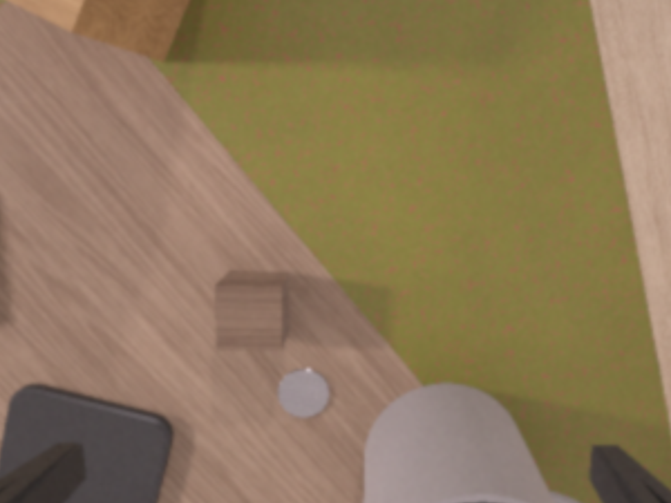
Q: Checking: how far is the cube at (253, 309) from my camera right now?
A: 0.263 metres.
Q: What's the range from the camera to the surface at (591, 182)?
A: About 0.271 metres.
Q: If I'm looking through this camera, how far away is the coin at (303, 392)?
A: I'd estimate 0.297 metres.
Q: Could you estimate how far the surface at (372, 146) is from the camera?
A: Close to 0.274 metres.
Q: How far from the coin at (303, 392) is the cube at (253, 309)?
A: I'd say 0.058 metres.
